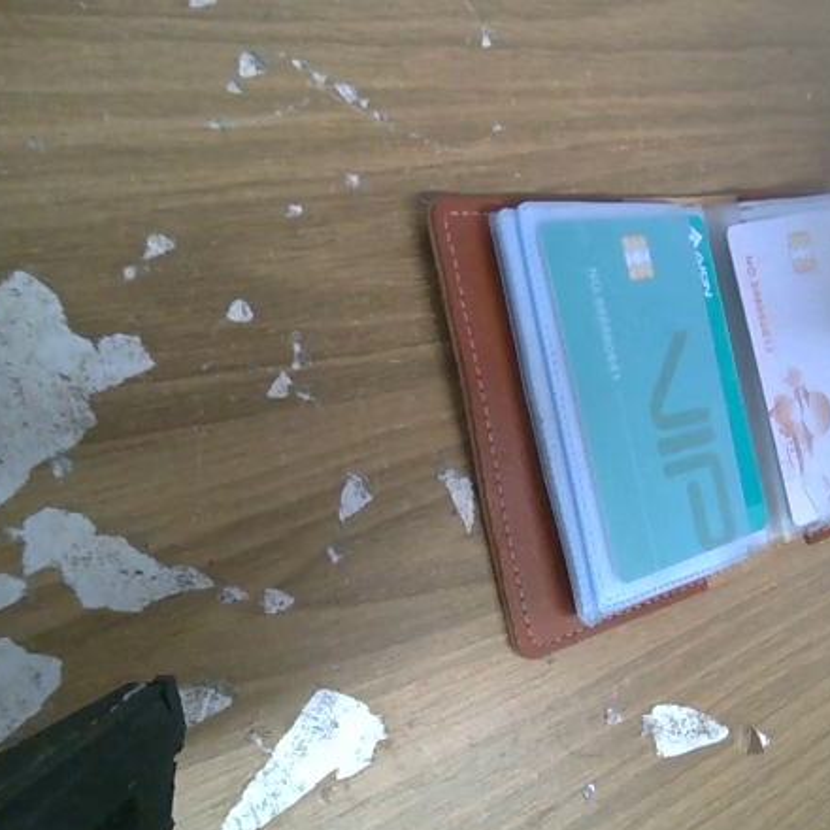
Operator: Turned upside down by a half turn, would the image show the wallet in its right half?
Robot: No
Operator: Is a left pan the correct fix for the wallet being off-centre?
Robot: No
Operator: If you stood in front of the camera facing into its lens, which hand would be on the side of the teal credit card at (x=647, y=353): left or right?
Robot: Left
